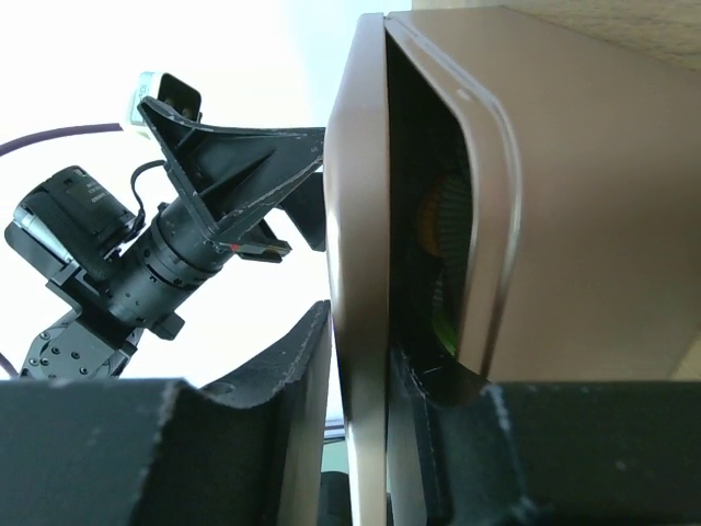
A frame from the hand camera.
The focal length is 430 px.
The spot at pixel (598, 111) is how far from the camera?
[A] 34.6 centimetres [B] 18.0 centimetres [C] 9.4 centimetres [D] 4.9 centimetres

[C] 9.4 centimetres

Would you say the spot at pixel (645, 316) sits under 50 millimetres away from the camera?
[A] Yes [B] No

[B] No

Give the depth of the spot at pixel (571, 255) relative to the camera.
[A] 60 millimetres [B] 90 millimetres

[B] 90 millimetres

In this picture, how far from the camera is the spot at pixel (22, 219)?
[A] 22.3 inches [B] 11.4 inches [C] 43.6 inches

[B] 11.4 inches

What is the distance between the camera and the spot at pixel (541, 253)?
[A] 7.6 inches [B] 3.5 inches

[B] 3.5 inches

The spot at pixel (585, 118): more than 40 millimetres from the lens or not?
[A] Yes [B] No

[A] Yes

